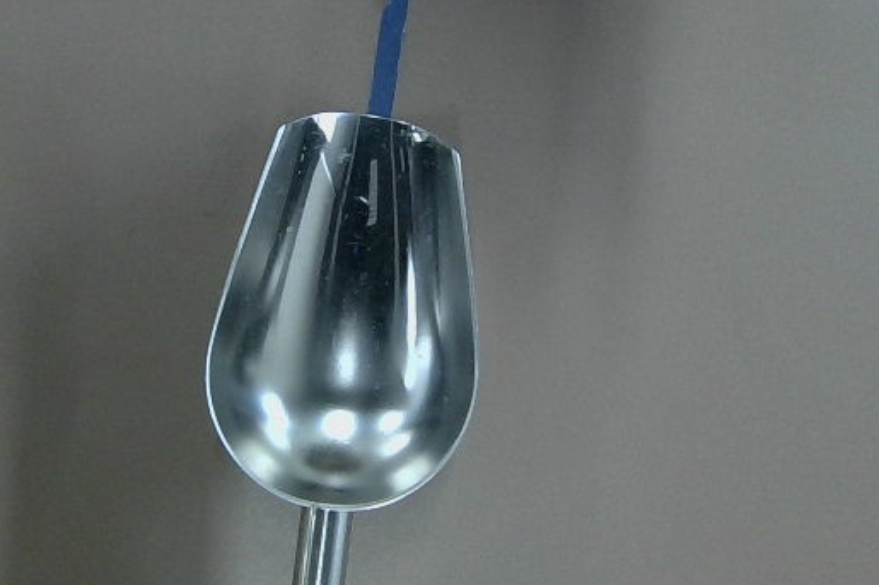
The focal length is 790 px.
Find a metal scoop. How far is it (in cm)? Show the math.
Position in the image: (345, 348)
Edges: (205, 379), (477, 379)
Size in pixels = 477 - 205 = 272 px
True size ≈ 10.4 cm
Depth = focal length · true size / size in pixels = 790 · 10.4 / 272 = 30.2 cm
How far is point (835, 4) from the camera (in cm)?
32.5
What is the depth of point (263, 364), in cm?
29.1
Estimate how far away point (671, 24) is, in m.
0.323
